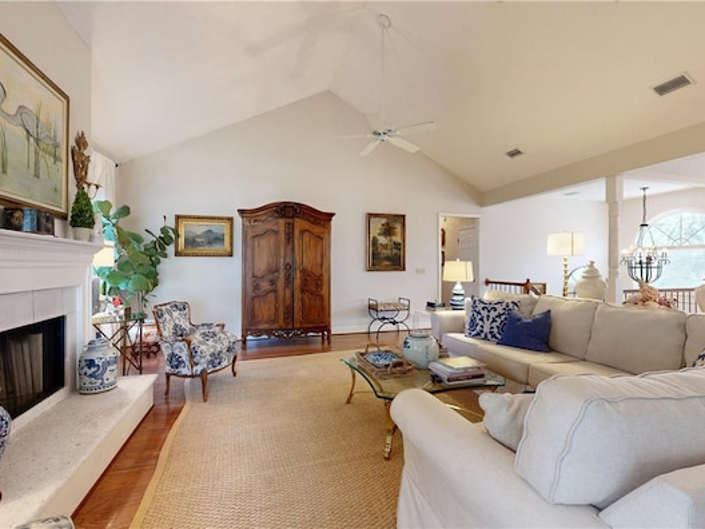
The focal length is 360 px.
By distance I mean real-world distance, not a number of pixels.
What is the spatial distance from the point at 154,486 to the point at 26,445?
2.18 ft

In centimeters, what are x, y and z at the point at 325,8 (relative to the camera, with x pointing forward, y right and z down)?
(357, -27, -254)

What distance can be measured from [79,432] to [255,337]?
294cm

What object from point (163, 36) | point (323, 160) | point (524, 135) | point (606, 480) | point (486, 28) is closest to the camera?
point (606, 480)

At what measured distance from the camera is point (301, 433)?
2.49 metres

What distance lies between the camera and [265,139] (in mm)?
5561

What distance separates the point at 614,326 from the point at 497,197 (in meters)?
4.19

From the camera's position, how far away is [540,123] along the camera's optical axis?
179 inches

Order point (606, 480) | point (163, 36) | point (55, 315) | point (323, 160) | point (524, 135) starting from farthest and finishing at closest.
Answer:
point (323, 160) → point (524, 135) → point (163, 36) → point (55, 315) → point (606, 480)

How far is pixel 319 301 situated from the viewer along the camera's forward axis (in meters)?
5.12

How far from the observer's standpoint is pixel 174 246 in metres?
5.22

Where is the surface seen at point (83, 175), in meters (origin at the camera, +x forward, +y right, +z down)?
(2.68, -2.03, -0.67)

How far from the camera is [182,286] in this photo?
5.26 metres

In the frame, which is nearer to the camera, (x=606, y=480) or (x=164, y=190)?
(x=606, y=480)

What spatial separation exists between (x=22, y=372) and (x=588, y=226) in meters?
9.22

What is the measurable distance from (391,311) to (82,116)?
15.7 feet

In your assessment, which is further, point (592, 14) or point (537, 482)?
point (592, 14)

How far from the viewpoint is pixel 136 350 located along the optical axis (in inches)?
177

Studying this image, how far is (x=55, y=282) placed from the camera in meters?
2.28

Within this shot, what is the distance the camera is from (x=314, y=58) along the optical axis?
14.6 feet

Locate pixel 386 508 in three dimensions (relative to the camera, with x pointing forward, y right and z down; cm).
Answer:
(175, 16, 118)

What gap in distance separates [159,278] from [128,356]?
122cm

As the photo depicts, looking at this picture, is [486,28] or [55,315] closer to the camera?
[55,315]
